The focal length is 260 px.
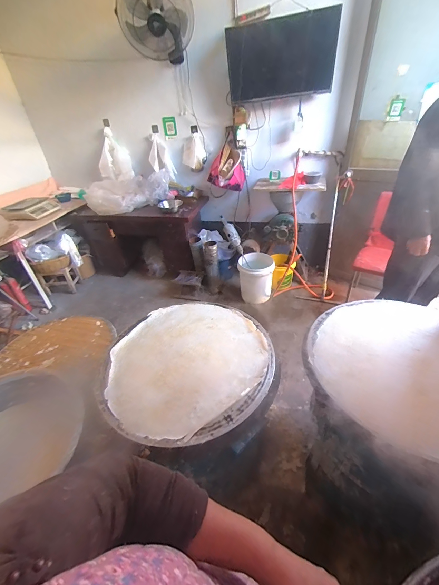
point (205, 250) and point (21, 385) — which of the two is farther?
point (205, 250)

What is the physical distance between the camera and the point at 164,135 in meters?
2.467

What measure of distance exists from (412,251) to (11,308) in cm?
283.4

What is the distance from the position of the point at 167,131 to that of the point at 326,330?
2.386 metres

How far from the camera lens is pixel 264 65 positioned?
1875 mm

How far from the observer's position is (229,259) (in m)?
2.598

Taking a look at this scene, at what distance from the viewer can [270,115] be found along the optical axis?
2126mm

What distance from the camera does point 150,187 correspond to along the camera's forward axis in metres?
2.409

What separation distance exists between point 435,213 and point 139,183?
235.9 cm

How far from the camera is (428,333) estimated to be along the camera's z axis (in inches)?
34.37

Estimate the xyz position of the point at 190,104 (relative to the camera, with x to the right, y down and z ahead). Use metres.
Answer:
(-0.255, -1.643, 2.253)

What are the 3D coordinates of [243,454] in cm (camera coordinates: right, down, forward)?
(11.1, 75.8, 120.8)

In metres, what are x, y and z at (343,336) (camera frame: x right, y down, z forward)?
(0.449, 0.161, 0.937)

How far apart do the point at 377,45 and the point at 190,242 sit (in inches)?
72.78

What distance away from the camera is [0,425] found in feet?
3.282

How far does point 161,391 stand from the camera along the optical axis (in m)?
0.835

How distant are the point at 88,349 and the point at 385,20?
2.569 m

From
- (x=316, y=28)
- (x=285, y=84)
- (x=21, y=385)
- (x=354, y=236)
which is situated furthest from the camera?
(x=354, y=236)

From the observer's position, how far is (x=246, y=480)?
3.899 ft

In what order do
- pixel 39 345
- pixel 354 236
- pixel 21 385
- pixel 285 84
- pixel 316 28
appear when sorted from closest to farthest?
pixel 21 385
pixel 39 345
pixel 316 28
pixel 285 84
pixel 354 236

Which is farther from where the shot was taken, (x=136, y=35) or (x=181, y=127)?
(x=181, y=127)

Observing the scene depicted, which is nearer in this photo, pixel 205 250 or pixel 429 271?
pixel 429 271

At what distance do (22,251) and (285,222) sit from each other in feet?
7.702
